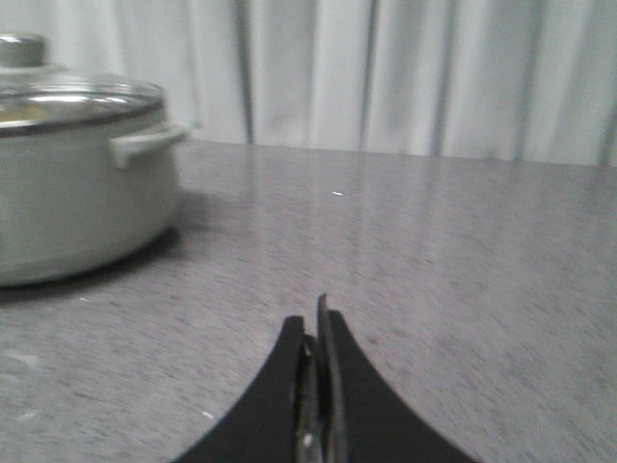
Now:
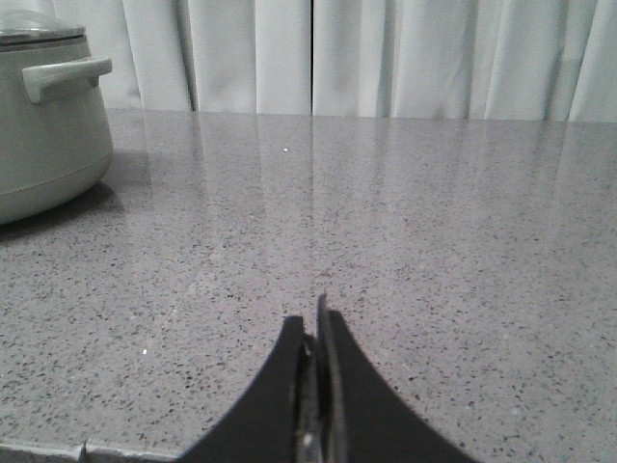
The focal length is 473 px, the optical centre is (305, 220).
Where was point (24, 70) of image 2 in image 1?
[114, 140]
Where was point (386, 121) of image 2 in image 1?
[437, 161]
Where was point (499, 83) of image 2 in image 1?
[557, 127]
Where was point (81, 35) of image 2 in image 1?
[161, 100]
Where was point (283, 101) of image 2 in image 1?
[337, 138]
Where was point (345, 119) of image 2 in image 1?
[397, 157]
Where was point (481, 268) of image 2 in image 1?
[524, 346]
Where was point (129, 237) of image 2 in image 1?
[193, 289]
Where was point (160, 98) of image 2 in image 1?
[221, 132]
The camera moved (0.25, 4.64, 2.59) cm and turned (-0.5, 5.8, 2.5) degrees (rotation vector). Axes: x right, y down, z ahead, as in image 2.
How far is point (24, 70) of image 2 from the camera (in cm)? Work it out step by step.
Same point in image 1: (114, 140)
Lens distortion: small
Corrected for the turn = (114, 140) rotated by (0.5, -5.8, -2.5) degrees = (52, 142)
Disparity in y = 142 - 70 = 72 px
Pixels from centre = 142 - 220 = -78 px
Depth = (focal length * move down - pixels from centre * move ahead) / disparity = (473 * 4.64 - (-78) * 2.59) / 72 = (2194.72 - (-202.02)) / 72 = 2396.74 / 72 = 33.3 cm
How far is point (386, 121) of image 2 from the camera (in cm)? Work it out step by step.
Same point in image 1: (437, 161)
Lens distortion: small
Corrected for the turn = (437, 161) rotated by (0.5, -5.8, -2.5) degrees = (384, 154)
Disparity in y = 154 - 121 = 33 px
Pixels from centre = 154 - 220 = -66 px
Depth = (focal length * move down - pixels from centre * move ahead) / disparity = (473 * 4.64 - (-66) * 2.59) / 33 = (2194.72 - (-170.94)) / 33 = 2365.66 / 33 = 71.7 cm
